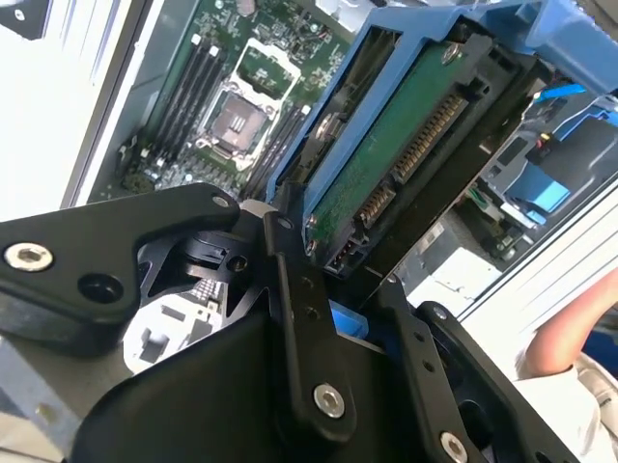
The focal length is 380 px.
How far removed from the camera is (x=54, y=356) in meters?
0.062

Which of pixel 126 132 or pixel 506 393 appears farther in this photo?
pixel 126 132

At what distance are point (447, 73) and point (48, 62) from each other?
524 millimetres

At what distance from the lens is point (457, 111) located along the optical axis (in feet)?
0.308

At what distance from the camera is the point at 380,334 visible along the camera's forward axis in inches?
4.14

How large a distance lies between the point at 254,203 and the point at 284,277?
4.5 cm

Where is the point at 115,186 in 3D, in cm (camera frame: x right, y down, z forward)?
(-23.5, -5.3, 46.6)

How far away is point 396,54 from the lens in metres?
0.125

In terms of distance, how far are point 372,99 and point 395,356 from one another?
82 mm

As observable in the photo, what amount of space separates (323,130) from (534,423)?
5.06 inches

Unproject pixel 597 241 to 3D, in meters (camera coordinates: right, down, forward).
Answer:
(0.291, 0.012, 0.380)

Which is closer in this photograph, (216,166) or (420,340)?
(420,340)

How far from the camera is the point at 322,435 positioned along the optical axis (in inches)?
2.39

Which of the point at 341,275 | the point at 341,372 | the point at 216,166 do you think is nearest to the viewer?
the point at 341,372

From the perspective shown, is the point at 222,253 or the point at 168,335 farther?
the point at 168,335

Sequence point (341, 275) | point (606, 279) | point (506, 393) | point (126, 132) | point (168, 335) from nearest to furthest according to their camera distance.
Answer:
point (506, 393), point (341, 275), point (126, 132), point (168, 335), point (606, 279)

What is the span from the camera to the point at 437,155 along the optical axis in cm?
9.8

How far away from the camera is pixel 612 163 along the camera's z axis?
357 mm

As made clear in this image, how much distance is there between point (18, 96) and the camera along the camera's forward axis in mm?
473

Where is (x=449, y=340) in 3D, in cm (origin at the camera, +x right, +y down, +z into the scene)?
(4.1, 3.2, 11.0)

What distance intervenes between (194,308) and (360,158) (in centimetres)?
34.3

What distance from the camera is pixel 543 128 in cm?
35.5

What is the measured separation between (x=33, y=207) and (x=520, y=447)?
2.122 feet
